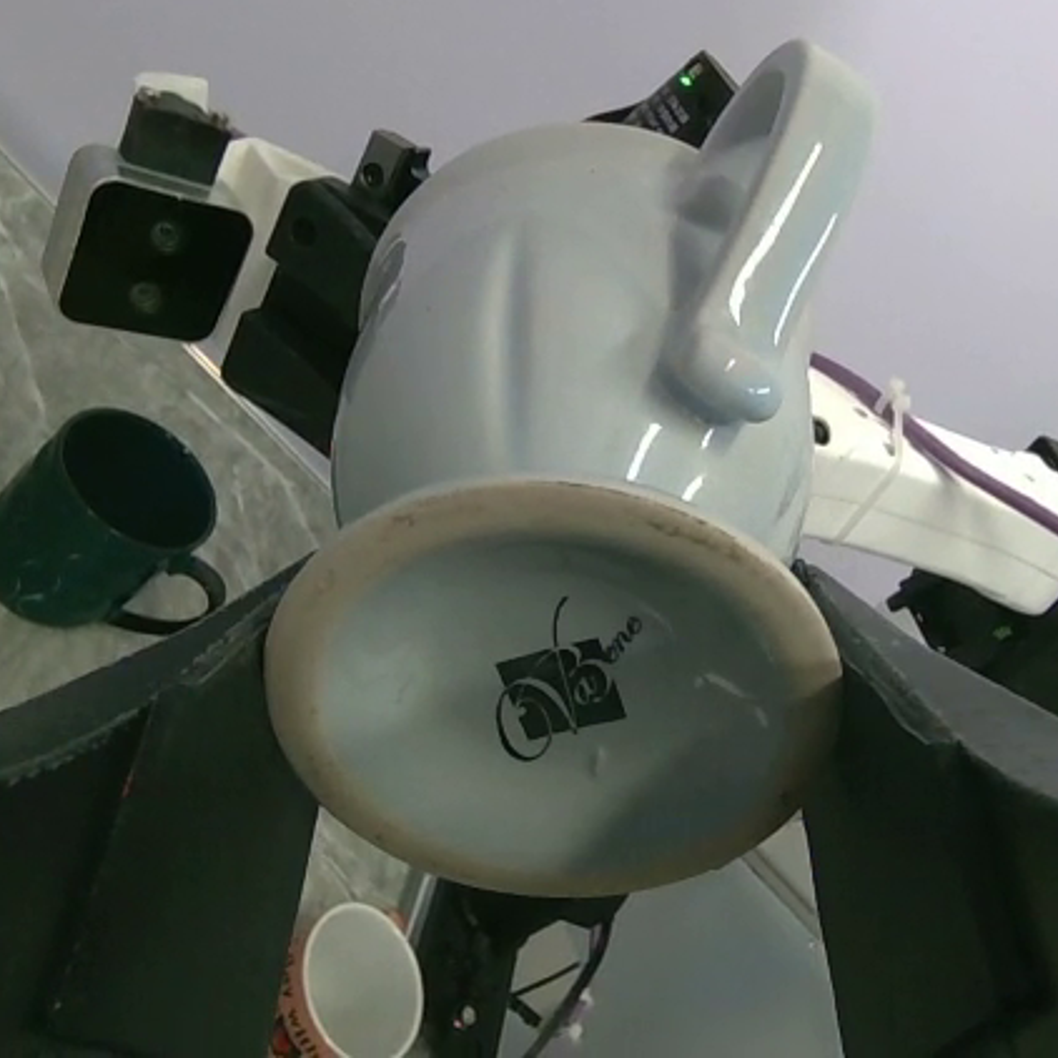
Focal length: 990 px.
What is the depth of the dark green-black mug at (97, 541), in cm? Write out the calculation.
True size ≈ 10.9 cm
Edge pixels: (97, 409), (97, 620)
Size in the image = 620 − 409 = 211 px
Depth = focal length × true size / size in the image = 990 × 10.9 / 211 = 51.1 cm
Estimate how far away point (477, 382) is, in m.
0.122
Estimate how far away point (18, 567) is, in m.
0.478
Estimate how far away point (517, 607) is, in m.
0.112
